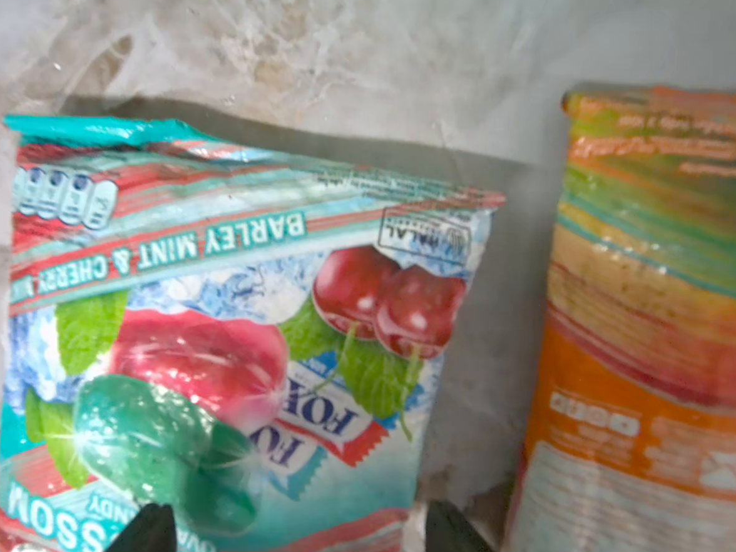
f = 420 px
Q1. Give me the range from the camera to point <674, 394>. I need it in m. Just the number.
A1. 0.096

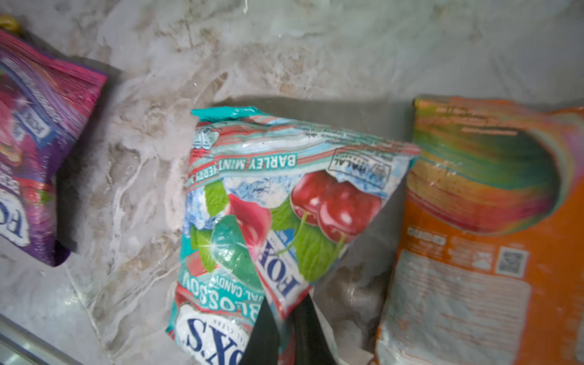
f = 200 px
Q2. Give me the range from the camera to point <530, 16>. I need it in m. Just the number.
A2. 0.106

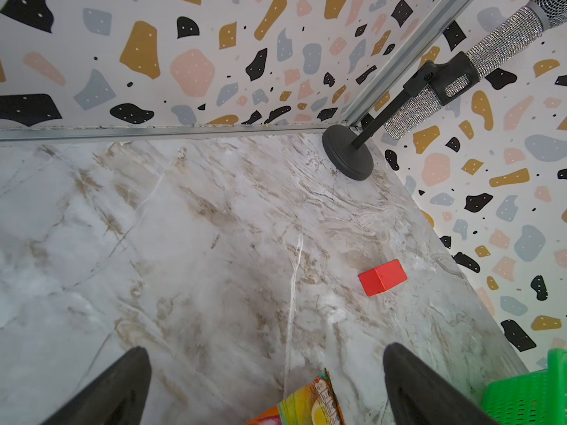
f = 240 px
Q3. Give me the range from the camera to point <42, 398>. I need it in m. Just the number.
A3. 0.129

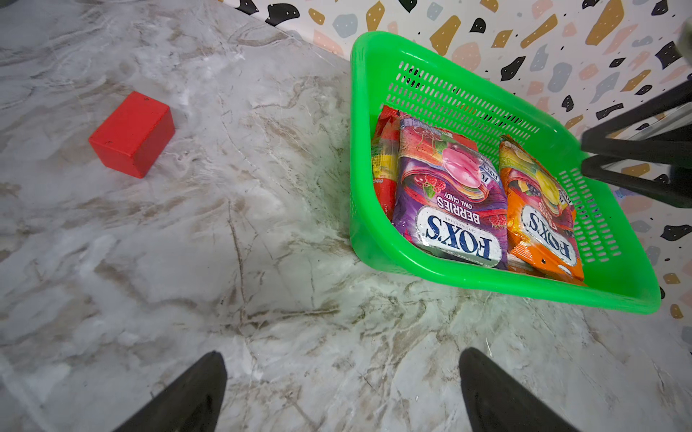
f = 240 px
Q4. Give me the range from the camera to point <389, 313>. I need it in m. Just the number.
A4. 0.235

